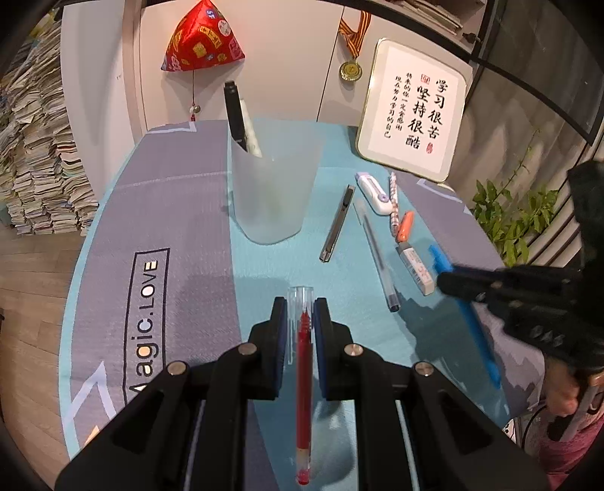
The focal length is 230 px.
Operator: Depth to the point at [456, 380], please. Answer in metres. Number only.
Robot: 0.16
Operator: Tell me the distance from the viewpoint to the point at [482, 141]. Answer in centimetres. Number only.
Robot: 62
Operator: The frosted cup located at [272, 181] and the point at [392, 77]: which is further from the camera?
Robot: point at [392, 77]
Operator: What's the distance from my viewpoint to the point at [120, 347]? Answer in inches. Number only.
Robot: 5
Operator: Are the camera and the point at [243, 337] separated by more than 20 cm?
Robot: no
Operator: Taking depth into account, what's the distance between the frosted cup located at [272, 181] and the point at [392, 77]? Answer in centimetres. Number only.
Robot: 32
